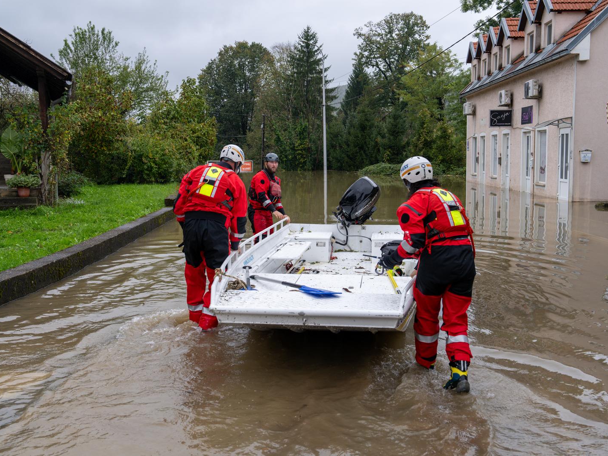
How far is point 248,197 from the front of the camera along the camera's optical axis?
10.6 metres

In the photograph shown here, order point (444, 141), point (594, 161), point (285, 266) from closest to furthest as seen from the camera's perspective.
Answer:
point (285, 266)
point (594, 161)
point (444, 141)

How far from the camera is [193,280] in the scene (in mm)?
6511

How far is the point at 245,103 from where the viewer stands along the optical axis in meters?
77.2

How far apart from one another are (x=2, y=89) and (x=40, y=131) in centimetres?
1789

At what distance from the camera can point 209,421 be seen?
14.2 ft

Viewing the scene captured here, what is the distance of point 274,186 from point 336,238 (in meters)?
1.33

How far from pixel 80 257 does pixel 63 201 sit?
790 centimetres

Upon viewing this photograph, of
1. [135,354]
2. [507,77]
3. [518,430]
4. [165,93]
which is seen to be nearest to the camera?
[518,430]

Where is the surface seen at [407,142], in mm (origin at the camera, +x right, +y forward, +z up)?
(8676, 50423, 7204)

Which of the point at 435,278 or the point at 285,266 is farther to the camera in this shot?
the point at 285,266

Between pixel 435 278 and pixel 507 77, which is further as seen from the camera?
pixel 507 77

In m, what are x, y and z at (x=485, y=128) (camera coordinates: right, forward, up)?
(9.05, 29.88, 4.96)

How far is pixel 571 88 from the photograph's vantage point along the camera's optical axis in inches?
745

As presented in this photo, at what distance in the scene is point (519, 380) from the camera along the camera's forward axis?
505 cm

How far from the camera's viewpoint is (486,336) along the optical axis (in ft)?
20.5

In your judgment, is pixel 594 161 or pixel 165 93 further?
pixel 165 93

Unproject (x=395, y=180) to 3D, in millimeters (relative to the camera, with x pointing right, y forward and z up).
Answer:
(5708, 37701, 2947)

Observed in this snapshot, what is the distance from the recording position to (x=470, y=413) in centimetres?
436

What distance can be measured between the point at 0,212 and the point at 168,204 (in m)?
5.61

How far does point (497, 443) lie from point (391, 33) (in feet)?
205

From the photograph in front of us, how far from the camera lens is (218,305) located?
5.20 meters

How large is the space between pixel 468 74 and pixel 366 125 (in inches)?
463
